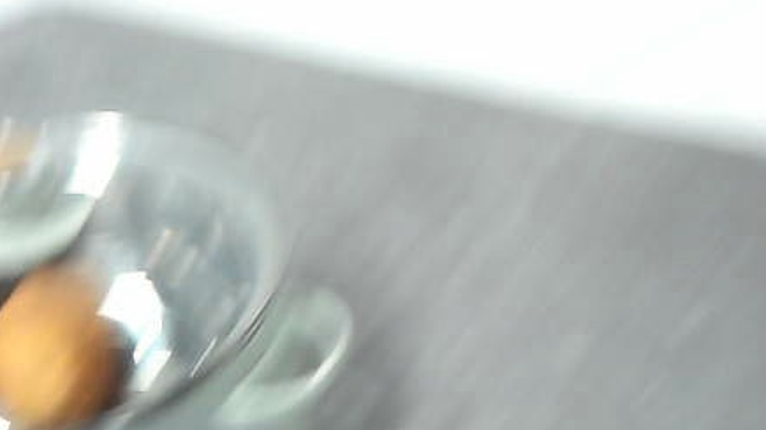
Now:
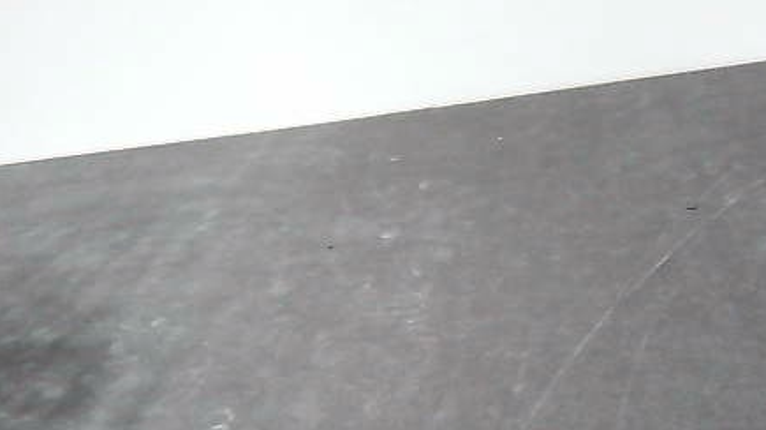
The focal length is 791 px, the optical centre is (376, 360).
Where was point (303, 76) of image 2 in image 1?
[646, 61]
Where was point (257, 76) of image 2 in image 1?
[599, 47]
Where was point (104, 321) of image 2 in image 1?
[417, 320]
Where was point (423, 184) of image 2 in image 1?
[739, 253]
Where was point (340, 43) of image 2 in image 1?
[700, 42]
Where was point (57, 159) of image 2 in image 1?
[375, 63]
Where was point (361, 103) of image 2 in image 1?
[695, 104]
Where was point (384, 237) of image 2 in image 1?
[688, 317]
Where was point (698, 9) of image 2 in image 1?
out of view
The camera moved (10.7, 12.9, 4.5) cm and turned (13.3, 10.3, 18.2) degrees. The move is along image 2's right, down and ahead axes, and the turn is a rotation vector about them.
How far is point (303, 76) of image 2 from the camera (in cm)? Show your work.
Same point in image 1: (646, 61)
Lens distortion: small
With the camera's turn undone = (646, 61) rotated by (-13.3, -10.3, -18.2) degrees = (417, 221)
Shift in y = 221 - 76 = 145 px
Pixels from centre = 221 - 360 = -139 px
Depth = (focal length × move down - pixels from centre × move ahead) / shift = (791 × 12.9 - (-139) × 4.5) / 145 = (10203.9 - (-625.5)) / 145 = 10829.4 / 145 = 74.7 cm
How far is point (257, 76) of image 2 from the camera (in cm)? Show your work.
Same point in image 1: (599, 47)
Lens distortion: small
With the camera's turn undone = (599, 47) rotated by (-13.3, -10.3, -18.2) degrees = (373, 220)
Shift in y = 220 - 76 = 144 px
Pixels from centre = 220 - 360 = -140 px
Depth = (focal length × move down - pixels from centre × move ahead) / shift = (791 × 12.9 - (-140) × 4.5) / 144 = (10203.9 - (-630)) / 144 = 10833.9 / 144 = 75.2 cm
